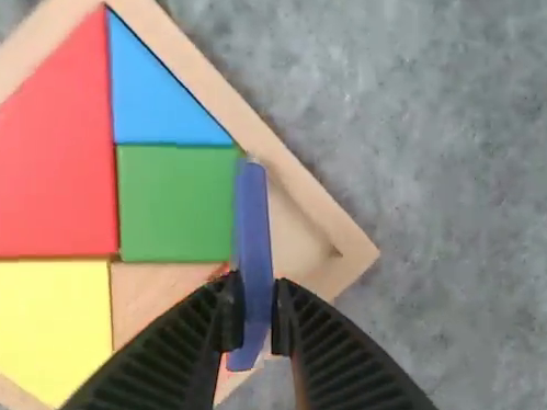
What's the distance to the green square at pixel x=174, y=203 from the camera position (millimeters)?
Around 151 mm
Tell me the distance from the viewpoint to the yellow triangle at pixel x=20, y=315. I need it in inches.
Around 5.9 in
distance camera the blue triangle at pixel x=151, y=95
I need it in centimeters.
Around 14.2 cm
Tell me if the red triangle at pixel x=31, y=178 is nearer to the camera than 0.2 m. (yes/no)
Yes
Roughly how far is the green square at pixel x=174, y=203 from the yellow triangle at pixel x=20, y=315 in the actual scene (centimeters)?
Around 5.7 cm
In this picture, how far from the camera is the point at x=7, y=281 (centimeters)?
Around 14.7 cm
